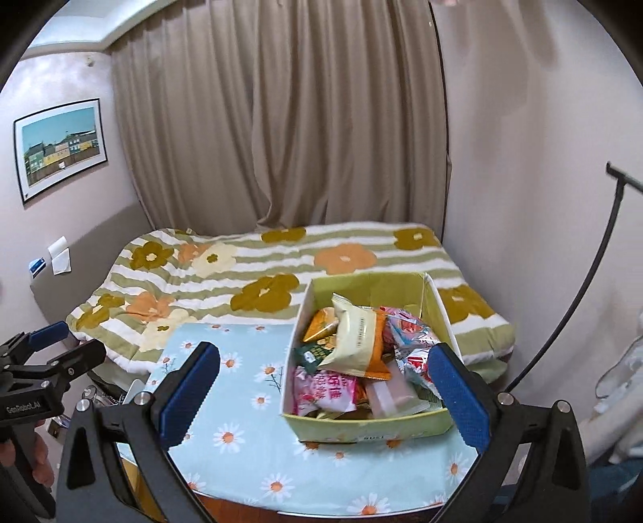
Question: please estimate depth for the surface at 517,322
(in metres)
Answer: 0.709 m

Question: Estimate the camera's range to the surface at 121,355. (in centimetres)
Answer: 69.9 cm

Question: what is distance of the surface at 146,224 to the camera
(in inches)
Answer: 58.2 in

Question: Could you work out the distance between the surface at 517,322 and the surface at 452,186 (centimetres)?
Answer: 87.6 cm

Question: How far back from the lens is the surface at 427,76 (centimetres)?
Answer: 96.1 cm

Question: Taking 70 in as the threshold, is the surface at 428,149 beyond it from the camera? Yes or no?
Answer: No

